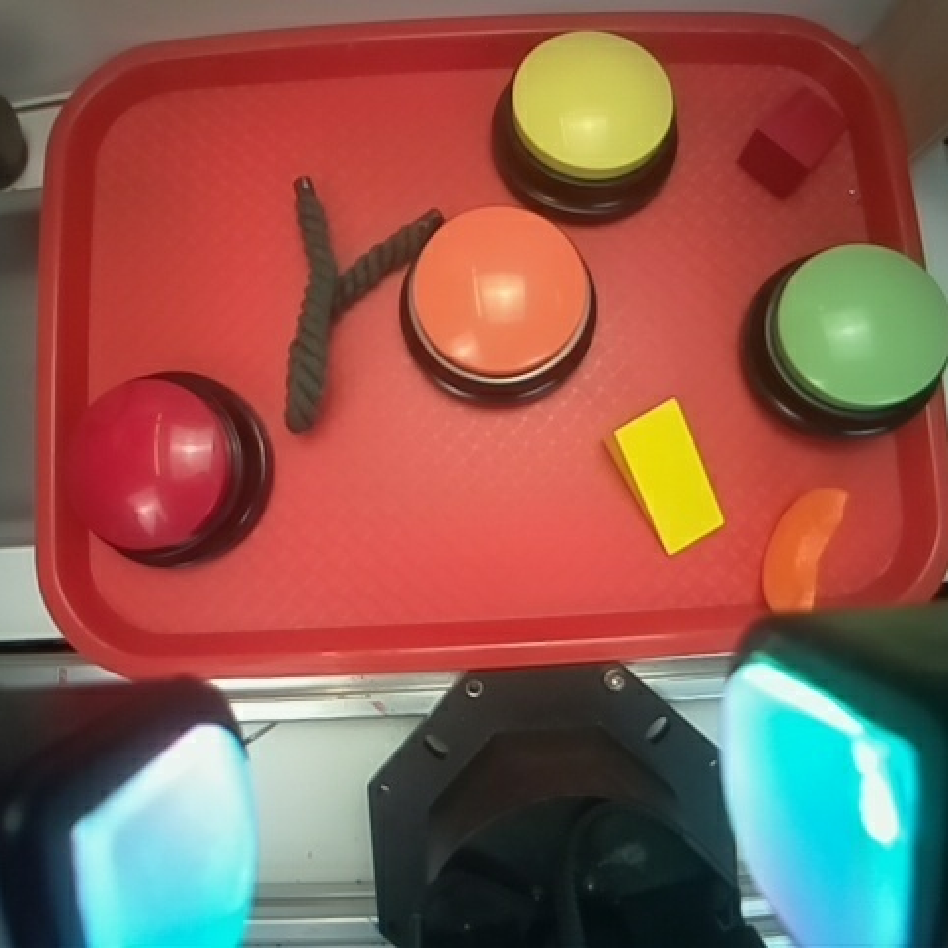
If the orange-topped button at x=498, y=291 is struck on the side facing toward the red button at x=147, y=463, which way does it get knocked from the camera's view, left or right? Right.
To keep a tool well away from the orange-topped button at x=498, y=291, on which side of the red button at x=147, y=463 should it wait, right or left in the image? Left.
